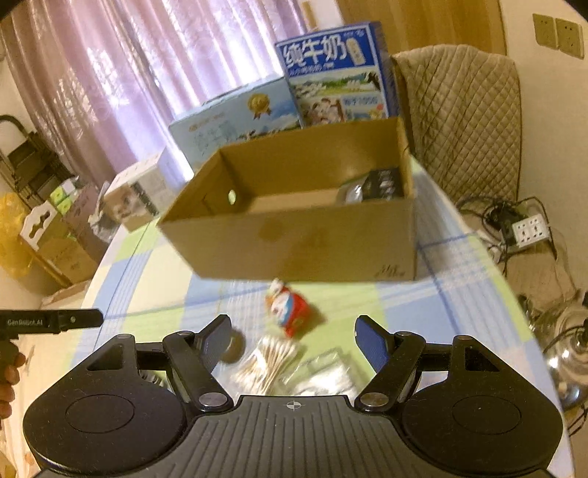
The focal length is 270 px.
the spot at (187, 249) depth from viewpoint: 380 mm
the spot at (327, 32)-the spot at (470, 445) closer to camera: the spot at (470, 445)
shallower of the spot at (353, 250) and the spot at (193, 85): the spot at (353, 250)
